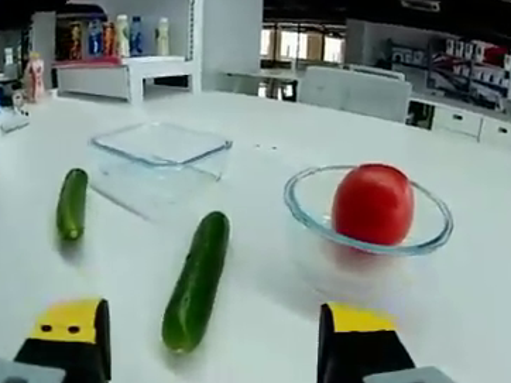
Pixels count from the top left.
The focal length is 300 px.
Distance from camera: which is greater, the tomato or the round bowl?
The round bowl.
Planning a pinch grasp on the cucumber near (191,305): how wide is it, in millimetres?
29 mm.
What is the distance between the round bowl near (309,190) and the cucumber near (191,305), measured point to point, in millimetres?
173 mm.
